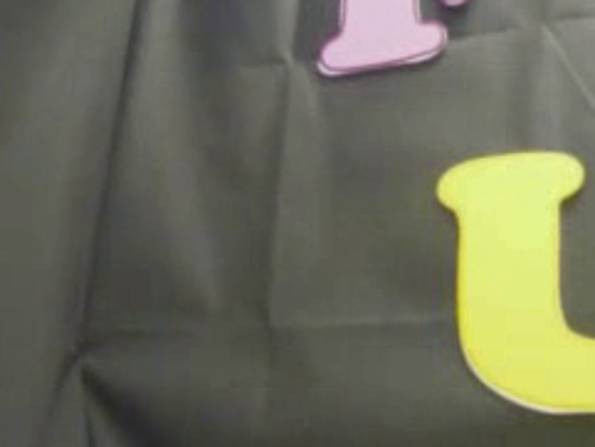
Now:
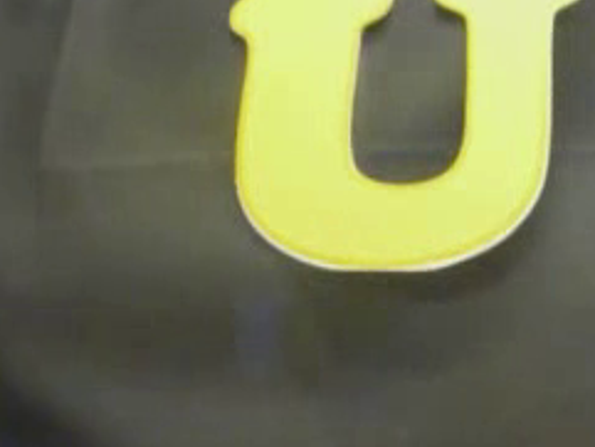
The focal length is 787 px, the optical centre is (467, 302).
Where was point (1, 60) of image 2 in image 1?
[214, 218]
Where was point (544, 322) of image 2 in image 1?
out of view
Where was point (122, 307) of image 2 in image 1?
[361, 442]
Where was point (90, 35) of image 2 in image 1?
[302, 199]
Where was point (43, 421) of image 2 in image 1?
out of view
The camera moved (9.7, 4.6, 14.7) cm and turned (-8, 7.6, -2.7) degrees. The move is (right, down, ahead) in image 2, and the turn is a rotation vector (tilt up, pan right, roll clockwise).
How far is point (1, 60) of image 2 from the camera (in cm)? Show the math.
Same point in image 1: (214, 218)
Lens distortion: too large to triangulate
Estimated depth ≈ 78.3 cm
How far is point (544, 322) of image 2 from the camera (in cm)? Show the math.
Same point in image 1: out of view, so can't triangulate
Estimated depth ≈ 67.0 cm
